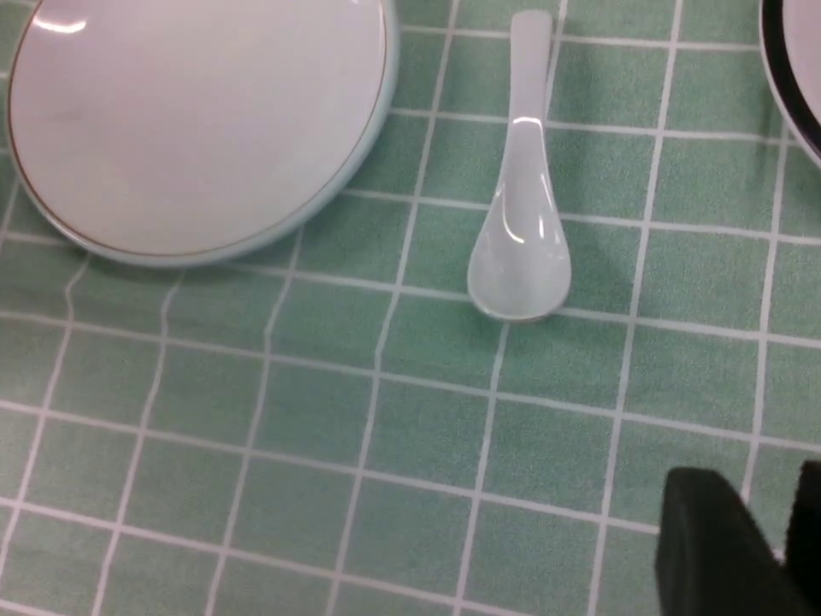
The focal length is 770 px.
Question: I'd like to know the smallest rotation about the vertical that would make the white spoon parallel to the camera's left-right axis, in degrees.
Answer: 88

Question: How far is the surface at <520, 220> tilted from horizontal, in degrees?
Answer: 12

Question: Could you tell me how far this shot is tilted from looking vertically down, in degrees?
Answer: 20

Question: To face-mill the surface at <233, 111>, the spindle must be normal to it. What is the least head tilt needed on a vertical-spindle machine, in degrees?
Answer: 2

